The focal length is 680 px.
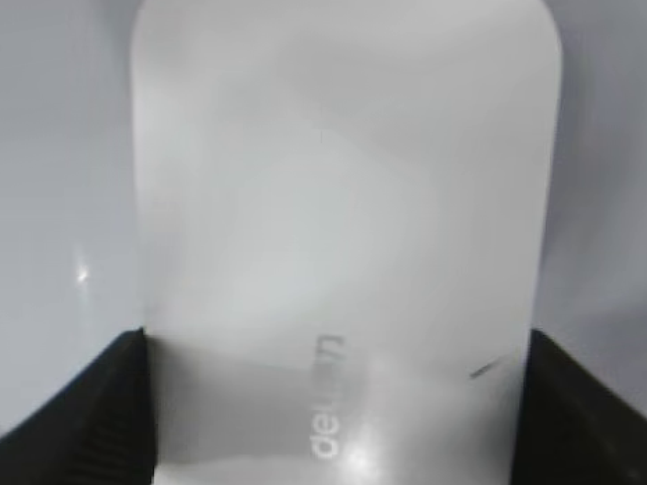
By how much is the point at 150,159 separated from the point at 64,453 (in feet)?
0.141

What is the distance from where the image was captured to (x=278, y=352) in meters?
0.106

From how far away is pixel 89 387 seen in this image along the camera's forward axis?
94mm

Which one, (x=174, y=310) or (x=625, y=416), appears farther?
(x=174, y=310)

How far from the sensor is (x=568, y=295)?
13.5 centimetres

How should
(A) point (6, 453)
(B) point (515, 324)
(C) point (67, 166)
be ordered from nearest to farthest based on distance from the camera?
1. (A) point (6, 453)
2. (B) point (515, 324)
3. (C) point (67, 166)

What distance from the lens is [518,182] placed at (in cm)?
9.5

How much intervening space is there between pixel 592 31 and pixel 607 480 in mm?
75

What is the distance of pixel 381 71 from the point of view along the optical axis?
0.093 metres

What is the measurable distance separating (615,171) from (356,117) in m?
0.058

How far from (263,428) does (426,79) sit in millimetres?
60

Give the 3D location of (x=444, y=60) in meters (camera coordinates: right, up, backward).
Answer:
(0.017, 0.025, -0.092)

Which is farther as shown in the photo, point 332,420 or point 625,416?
point 332,420

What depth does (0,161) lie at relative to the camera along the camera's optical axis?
5.46 inches

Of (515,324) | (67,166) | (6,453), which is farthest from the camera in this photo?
(67,166)

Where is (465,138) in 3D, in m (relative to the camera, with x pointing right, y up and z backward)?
(0.020, 0.015, -0.094)

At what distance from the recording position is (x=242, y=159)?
0.099m

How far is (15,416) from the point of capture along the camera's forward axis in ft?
0.539

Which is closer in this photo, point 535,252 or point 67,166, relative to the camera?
point 535,252

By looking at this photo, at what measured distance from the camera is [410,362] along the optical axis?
104 millimetres

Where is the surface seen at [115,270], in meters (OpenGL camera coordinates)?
(-0.044, -0.006, -0.145)

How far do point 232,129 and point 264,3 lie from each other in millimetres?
18
